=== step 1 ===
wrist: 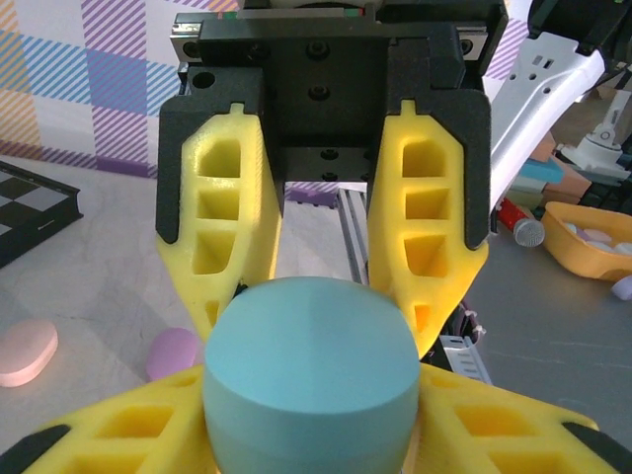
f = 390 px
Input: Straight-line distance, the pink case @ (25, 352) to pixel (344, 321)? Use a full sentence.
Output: The pink case @ (25, 352) and pixel (344, 321) sit about 35.9 centimeters from each other.
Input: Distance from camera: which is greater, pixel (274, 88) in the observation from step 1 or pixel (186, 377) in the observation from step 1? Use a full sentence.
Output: Seen from the camera, of pixel (274, 88) in the observation from step 1 and pixel (186, 377) in the observation from step 1 the further one is pixel (274, 88) in the observation from step 1.
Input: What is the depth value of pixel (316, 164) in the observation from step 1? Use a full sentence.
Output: Along the camera's viewing axis, pixel (316, 164) in the observation from step 1 is 14.9 centimeters out.
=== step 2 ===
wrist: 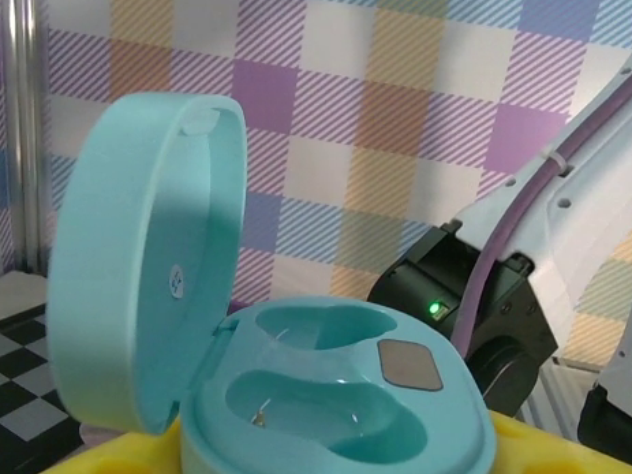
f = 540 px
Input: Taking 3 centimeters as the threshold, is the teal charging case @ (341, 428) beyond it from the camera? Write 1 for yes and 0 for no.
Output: 1
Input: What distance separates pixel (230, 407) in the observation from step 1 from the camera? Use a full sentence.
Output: From the lens, pixel (230, 407) in the observation from step 1 is about 6.1 centimeters away.
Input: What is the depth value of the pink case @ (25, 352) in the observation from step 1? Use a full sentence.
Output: The distance from the camera to the pink case @ (25, 352) in the observation from step 1 is 32.5 centimeters.
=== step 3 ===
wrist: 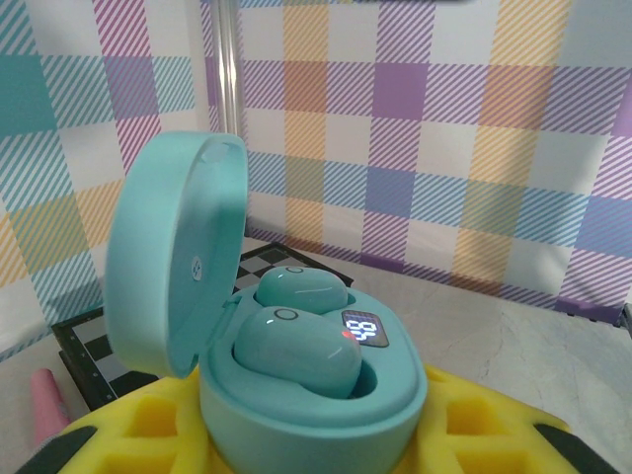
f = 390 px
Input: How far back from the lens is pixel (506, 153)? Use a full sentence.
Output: Pixel (506, 153) is at a depth of 61.0 centimeters.
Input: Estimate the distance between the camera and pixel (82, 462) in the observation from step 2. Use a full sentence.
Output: The distance between the lens and pixel (82, 462) in the observation from step 2 is 6.9 centimeters.
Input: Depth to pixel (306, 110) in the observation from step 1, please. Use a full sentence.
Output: The distance between the lens and pixel (306, 110) in the observation from step 1 is 12.6 centimeters.
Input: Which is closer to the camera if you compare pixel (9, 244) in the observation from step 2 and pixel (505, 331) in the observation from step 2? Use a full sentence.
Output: For pixel (9, 244) in the observation from step 2 versus pixel (505, 331) in the observation from step 2, closer to the camera is pixel (505, 331) in the observation from step 2.
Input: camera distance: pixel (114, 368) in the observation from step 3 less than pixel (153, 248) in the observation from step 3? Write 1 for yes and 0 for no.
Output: 0
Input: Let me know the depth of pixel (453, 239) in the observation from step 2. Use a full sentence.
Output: Relative to the camera, pixel (453, 239) in the observation from step 2 sits at a depth of 26.7 centimeters.
